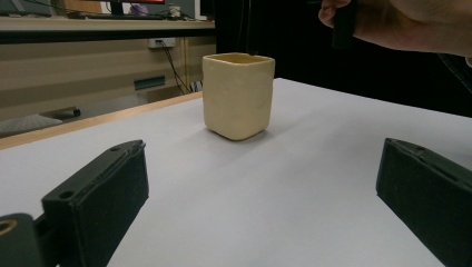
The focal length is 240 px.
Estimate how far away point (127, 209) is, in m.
0.078
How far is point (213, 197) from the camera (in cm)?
23.9
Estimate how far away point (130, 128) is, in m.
0.378
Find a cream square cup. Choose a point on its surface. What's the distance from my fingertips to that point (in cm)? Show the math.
Where the fingertips would meet: pixel (258, 147), depth ≈ 11.2 cm
Cream square cup: pixel (238, 72), depth ≈ 29.7 cm
Forward = object depth - fingertip depth = 29.7 - 11.2 = 18.5 cm
Right of the fingertips ≈ -0.6 cm
Down from the fingertips ≈ -8.1 cm
Distance = sqrt(forward^2 + right^2 + down^2) = sqrt(18.5^2 + (-0.6)^2 + (-8.1)^2) = 20.2 cm
